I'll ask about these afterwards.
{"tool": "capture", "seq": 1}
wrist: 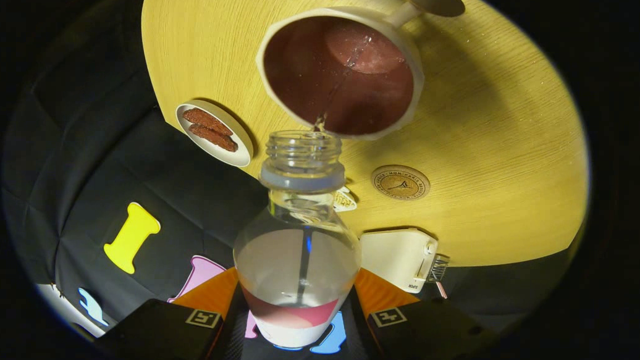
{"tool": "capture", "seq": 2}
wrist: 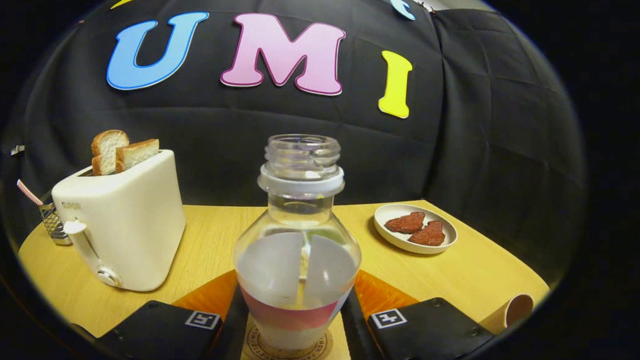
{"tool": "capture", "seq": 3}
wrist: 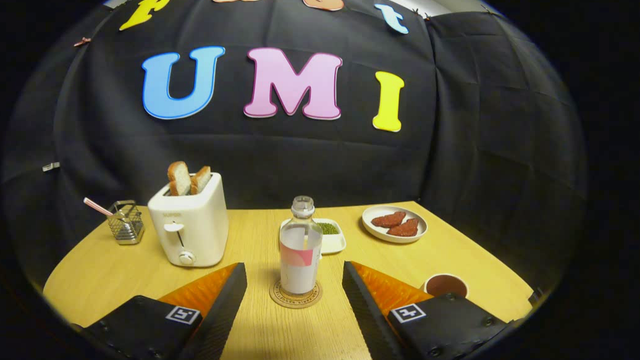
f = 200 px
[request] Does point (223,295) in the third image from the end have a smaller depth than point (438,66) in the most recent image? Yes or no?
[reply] yes
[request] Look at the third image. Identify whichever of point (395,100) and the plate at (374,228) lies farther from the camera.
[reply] point (395,100)
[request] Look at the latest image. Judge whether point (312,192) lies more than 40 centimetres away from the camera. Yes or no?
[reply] yes
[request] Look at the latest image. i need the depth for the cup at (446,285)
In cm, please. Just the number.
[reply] 22.0
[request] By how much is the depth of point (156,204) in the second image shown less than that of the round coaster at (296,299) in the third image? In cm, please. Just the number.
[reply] 8.0
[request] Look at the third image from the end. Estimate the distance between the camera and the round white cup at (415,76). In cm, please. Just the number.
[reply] 7.4
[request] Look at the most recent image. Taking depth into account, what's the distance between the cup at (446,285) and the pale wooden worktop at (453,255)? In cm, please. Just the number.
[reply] 23.4
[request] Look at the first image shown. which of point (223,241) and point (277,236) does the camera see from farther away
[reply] point (223,241)
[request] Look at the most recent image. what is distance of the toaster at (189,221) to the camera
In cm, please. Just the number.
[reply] 27.4
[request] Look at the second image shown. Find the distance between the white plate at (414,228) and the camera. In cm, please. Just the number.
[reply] 38.5
